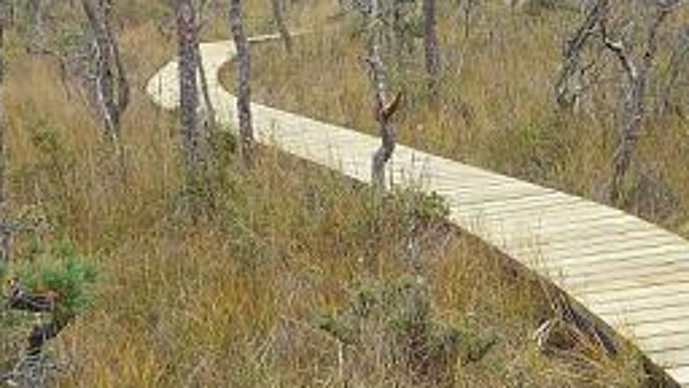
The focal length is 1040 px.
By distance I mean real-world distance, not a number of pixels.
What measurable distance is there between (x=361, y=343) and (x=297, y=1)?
23058 mm

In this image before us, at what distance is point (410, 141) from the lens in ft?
31.8

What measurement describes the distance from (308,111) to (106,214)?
5763 mm

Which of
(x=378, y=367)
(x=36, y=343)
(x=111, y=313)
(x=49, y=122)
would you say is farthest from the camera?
(x=49, y=122)

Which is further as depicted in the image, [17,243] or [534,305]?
[17,243]

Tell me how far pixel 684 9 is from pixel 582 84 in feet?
18.3

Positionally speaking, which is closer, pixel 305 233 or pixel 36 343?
pixel 36 343

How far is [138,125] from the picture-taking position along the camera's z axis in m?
10.9

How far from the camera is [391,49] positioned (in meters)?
14.5

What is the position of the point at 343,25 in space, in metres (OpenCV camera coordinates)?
(0.02, -3.11, 19.62)

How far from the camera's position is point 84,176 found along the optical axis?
296 inches

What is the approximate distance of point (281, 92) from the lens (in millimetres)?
13800

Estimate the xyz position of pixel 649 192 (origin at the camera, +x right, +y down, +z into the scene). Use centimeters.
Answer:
(207, -1, 685)

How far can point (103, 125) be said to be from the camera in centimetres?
973

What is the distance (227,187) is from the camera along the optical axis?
22.3 ft

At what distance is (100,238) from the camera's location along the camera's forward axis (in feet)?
20.8

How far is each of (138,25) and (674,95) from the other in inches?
788

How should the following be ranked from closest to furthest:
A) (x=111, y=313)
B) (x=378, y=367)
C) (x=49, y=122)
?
(x=378, y=367) < (x=111, y=313) < (x=49, y=122)

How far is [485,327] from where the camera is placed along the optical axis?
15.2 feet

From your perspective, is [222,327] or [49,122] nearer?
[222,327]

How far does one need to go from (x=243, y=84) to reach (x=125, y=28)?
19.2 m

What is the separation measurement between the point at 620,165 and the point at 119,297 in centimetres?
352

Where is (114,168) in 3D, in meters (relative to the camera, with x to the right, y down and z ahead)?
(-1.61, -0.17, 7.72)
